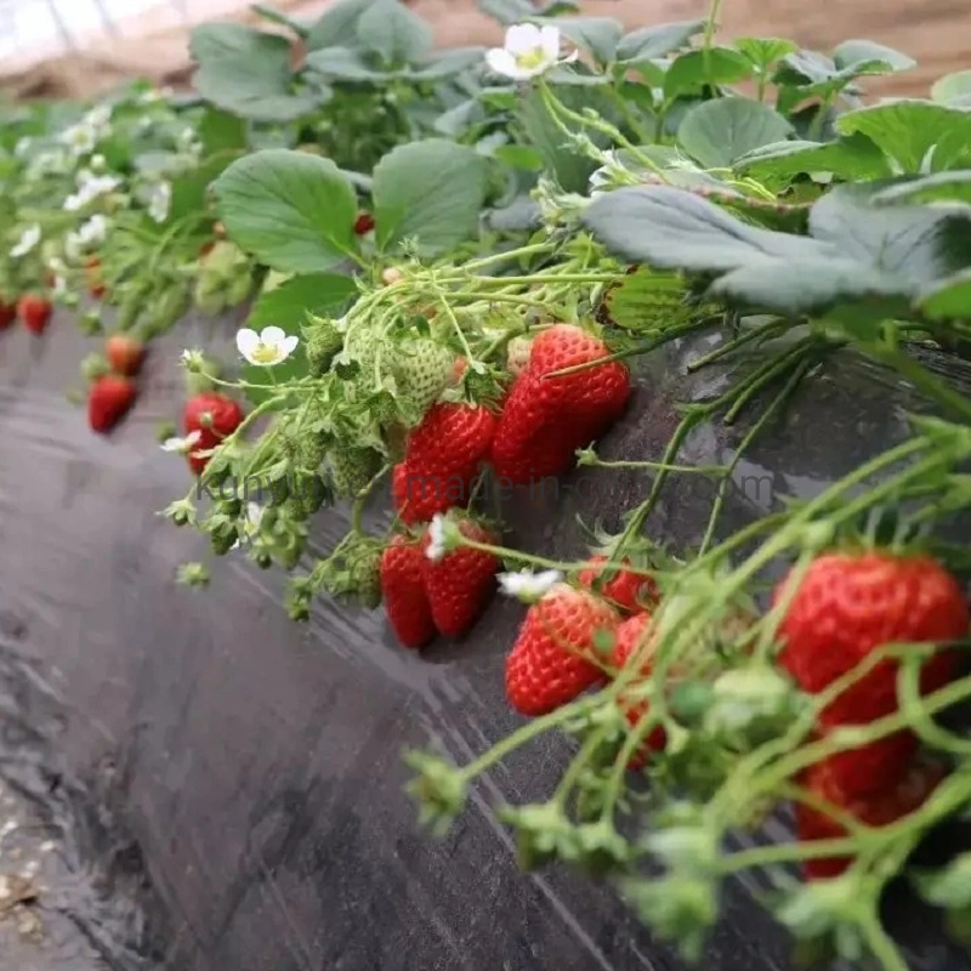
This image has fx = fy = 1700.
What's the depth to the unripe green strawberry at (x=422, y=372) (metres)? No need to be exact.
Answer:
0.55
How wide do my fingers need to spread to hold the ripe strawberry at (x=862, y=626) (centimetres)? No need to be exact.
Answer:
4
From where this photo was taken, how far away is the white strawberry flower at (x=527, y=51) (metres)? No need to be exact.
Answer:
0.56
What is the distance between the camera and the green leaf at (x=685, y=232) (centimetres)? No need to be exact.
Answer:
42
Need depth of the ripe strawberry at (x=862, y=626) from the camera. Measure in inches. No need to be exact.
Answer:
15
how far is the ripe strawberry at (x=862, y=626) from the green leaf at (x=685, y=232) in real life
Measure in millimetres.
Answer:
107
